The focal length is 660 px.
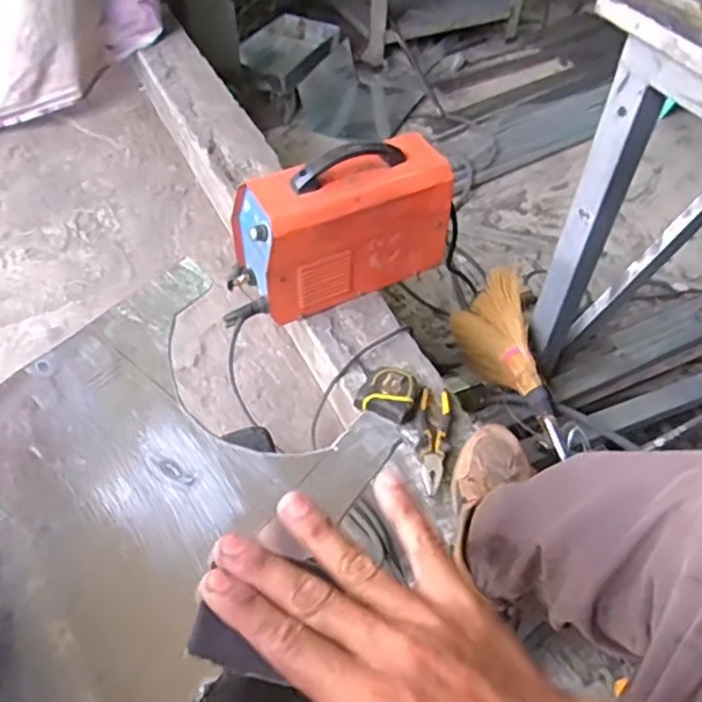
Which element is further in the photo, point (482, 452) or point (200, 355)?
point (200, 355)

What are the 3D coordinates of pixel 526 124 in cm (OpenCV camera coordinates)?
(55.3, -71.4, 208.1)

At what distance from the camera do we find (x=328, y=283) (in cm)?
105.8

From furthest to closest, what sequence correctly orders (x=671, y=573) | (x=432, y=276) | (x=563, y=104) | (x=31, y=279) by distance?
(x=563, y=104)
(x=432, y=276)
(x=31, y=279)
(x=671, y=573)

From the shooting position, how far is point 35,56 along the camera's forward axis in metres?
1.487

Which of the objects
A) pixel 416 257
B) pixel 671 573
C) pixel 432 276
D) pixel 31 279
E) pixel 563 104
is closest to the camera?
pixel 671 573

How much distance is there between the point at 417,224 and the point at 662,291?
36.81 inches

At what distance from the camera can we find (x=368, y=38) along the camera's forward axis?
2.268m

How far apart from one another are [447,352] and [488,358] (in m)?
0.265

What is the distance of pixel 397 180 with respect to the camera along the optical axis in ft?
3.305

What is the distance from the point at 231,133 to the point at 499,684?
4.367 ft

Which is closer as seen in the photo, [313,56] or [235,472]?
[235,472]

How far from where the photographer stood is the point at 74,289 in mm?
1289

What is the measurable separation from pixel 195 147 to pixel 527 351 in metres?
0.818

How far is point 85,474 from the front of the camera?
326 mm

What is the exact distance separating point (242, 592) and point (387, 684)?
78 millimetres

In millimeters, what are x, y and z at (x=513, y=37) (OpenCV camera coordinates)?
(617, -1188, 2502)

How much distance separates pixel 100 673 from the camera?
28.7 centimetres

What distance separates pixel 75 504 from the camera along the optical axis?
31.6 centimetres

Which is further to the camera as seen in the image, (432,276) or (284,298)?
(432,276)

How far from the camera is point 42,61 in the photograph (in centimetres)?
150.0

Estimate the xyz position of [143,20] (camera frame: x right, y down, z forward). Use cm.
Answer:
(-50.8, -80.8, 161.3)

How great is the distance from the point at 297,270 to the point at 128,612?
2.425ft
